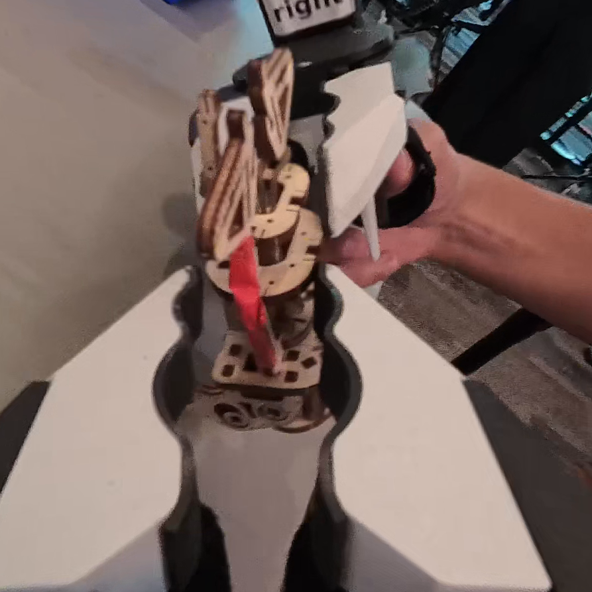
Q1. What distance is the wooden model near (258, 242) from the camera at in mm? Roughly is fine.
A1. 132 millimetres

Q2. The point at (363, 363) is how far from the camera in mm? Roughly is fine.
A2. 100 millimetres

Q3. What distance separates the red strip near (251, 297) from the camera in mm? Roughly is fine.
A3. 125 millimetres

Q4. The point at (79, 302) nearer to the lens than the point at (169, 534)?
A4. no

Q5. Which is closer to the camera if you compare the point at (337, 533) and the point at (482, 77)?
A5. the point at (337, 533)

